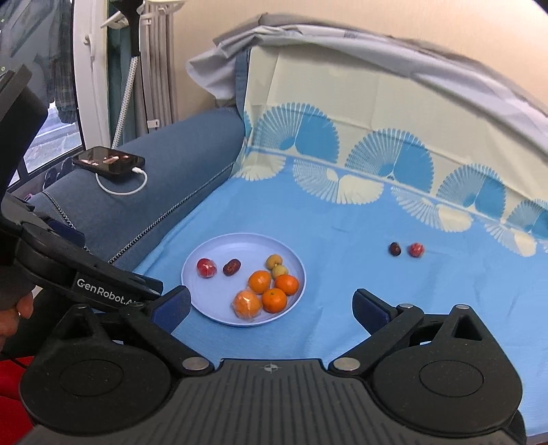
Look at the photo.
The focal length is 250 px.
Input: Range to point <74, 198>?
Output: 32.1cm.
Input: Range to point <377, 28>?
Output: 60.5cm.
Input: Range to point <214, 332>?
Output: 33.5cm.
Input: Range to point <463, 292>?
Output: 39.8cm.
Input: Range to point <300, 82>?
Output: 67.2cm.
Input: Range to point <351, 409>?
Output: 4.1cm.
